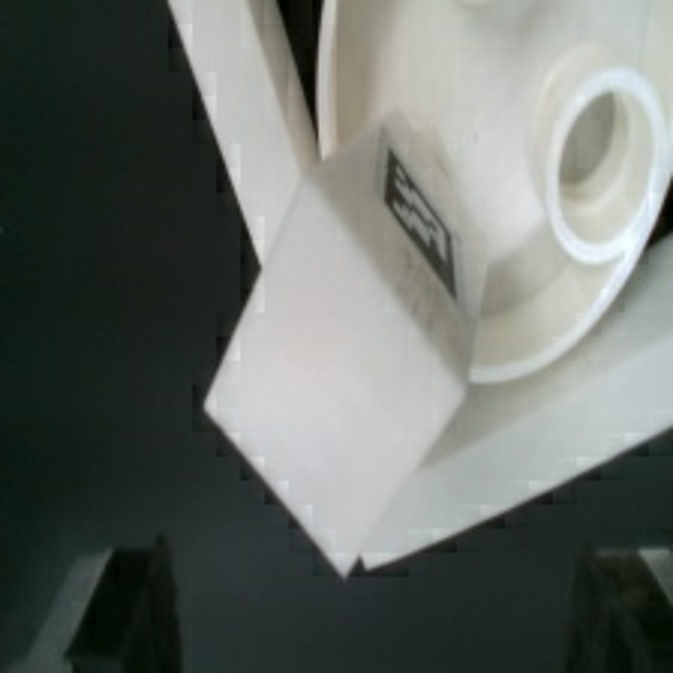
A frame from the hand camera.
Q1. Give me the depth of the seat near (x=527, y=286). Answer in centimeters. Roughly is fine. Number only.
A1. 17

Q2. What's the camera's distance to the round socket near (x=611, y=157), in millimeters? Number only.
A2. 156

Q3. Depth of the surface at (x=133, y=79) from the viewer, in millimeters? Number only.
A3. 170

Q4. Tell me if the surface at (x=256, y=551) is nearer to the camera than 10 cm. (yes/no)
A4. No.

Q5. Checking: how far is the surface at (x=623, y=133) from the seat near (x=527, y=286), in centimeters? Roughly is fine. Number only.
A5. 4

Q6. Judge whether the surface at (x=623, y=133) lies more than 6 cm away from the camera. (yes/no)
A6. Yes.

